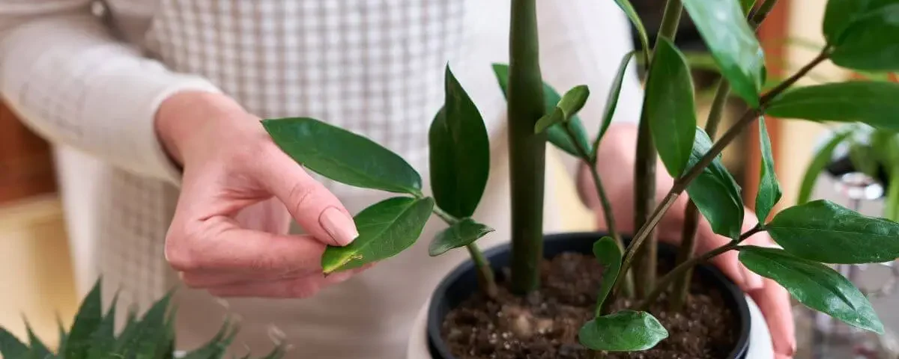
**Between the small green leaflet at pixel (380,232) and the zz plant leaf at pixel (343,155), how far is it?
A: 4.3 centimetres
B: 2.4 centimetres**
A

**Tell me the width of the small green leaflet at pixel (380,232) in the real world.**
2.6 centimetres

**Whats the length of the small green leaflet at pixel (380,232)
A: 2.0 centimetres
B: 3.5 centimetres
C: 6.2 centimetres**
C

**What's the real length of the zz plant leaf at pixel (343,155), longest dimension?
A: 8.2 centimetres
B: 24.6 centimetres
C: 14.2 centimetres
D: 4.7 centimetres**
A

